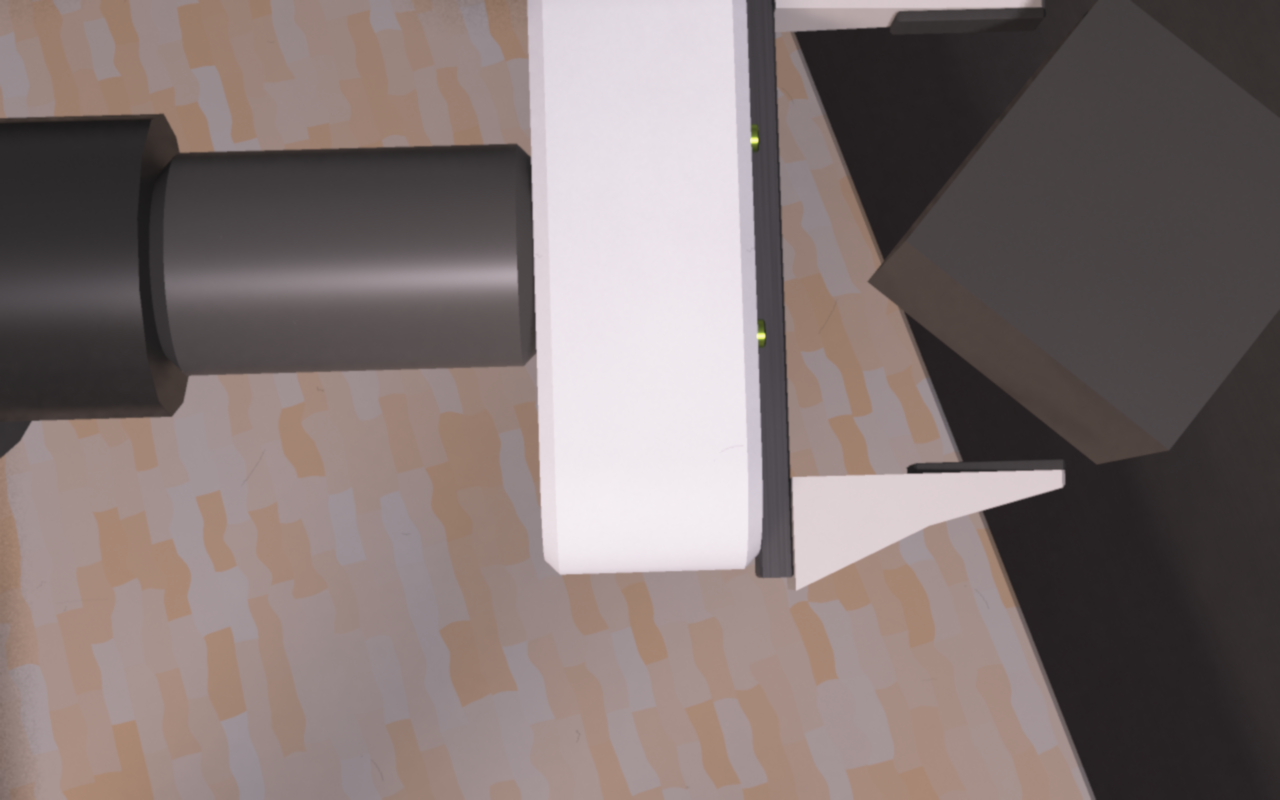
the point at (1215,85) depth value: 15.2 in
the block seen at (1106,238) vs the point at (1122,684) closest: The block seen at (1106,238)
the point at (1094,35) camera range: 15.3 in
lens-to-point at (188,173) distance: 15.6 in
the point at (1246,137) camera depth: 15.2 in
